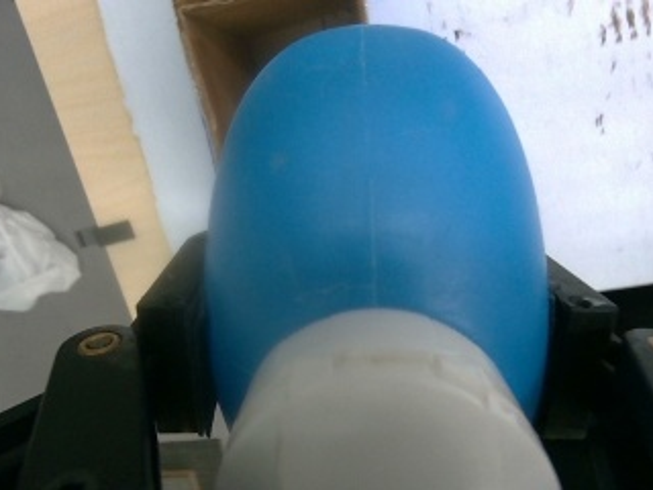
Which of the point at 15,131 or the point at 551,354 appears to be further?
the point at 15,131

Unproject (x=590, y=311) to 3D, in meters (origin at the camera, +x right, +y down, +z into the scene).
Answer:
(0.044, 0.011, 0.076)

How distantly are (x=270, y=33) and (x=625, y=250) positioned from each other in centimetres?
38.0

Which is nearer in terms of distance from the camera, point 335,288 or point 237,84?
point 335,288

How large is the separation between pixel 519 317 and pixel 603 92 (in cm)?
39.5

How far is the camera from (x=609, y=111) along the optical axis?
38.6 cm

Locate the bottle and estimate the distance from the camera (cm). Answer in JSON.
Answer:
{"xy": [376, 192], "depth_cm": 7.0}

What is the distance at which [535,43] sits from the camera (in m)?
0.373

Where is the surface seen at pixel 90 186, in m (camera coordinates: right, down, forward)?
(-0.245, -0.061, 0.451)

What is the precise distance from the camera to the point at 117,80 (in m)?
0.411

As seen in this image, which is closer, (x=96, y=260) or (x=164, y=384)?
(x=164, y=384)

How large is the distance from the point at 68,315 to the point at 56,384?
1337mm

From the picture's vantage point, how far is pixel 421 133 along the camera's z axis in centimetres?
7.4

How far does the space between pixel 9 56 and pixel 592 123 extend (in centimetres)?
118.0

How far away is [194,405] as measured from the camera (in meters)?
0.077

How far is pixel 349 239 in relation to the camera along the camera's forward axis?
6.9 cm

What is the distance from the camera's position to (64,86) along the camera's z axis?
1.371 feet

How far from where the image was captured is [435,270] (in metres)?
0.069
